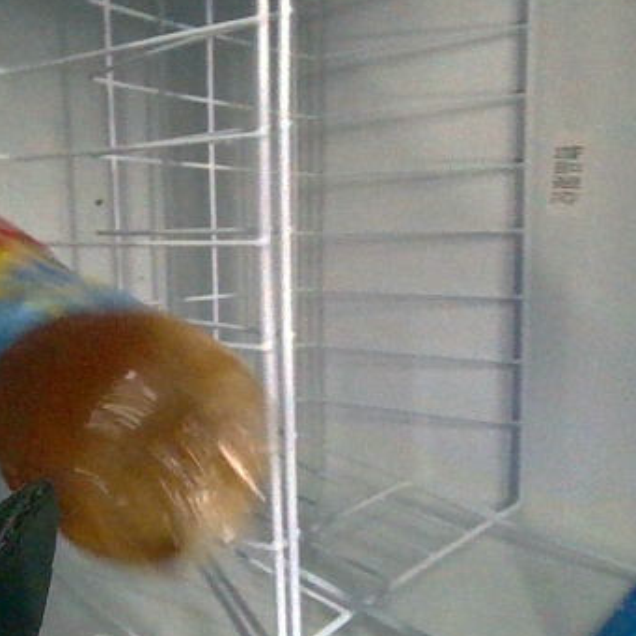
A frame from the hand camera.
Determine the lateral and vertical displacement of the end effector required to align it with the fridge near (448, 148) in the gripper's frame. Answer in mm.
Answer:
right: 87 mm, down: 57 mm
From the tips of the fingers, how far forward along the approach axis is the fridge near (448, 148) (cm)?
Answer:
38.6 cm
